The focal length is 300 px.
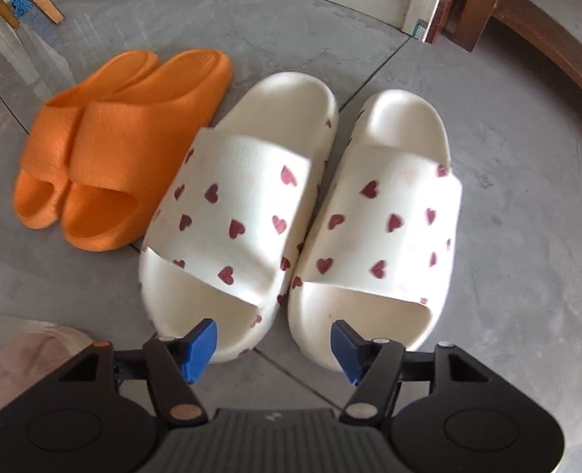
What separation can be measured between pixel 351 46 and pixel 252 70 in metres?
0.143

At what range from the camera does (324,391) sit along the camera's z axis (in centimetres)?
21.8

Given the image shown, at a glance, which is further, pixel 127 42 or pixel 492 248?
pixel 127 42

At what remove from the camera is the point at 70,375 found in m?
0.060

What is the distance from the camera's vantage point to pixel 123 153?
0.714ft

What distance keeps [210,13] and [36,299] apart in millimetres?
472

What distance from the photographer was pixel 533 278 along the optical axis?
9.81 inches

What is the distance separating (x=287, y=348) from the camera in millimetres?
229

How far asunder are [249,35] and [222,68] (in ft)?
0.396

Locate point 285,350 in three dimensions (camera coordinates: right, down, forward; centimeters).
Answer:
(-0.4, 9.2, 22.8)

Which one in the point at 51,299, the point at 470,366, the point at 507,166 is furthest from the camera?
the point at 507,166

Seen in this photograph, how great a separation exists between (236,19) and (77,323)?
452 millimetres

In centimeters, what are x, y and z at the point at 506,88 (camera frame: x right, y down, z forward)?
(34.5, -24.4, 33.9)

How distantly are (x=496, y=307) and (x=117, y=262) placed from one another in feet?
1.224

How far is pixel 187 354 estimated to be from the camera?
9.1 centimetres

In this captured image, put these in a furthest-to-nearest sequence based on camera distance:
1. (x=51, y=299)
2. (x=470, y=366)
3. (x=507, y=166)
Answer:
(x=507, y=166), (x=51, y=299), (x=470, y=366)

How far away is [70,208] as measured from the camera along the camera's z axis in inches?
9.27

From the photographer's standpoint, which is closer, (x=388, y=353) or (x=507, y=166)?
(x=388, y=353)

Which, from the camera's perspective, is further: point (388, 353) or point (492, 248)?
point (492, 248)

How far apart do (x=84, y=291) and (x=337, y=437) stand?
28.2 centimetres

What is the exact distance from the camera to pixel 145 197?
0.760ft

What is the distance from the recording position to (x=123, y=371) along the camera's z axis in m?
0.073

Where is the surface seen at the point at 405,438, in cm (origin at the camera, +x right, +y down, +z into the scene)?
(2.3, 3.8, 4.4)
